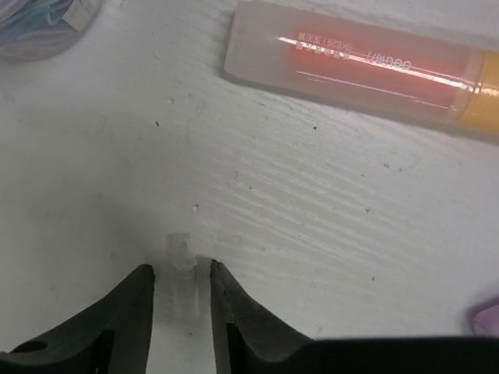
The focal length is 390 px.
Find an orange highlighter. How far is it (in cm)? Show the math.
Location: (371, 69)
Opposite edges: (364, 107), (381, 28)
Span in the image = sqrt((381 - 364)**2 + (107 - 28)**2) = 81 px
Real span ~ 2.4 cm
Distance from the camera = focal length * real span / span in the image = 390 * 2.4 / 81 = 11.6 cm
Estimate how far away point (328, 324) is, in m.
0.156
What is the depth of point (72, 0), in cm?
10.7
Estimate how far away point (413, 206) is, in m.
0.144
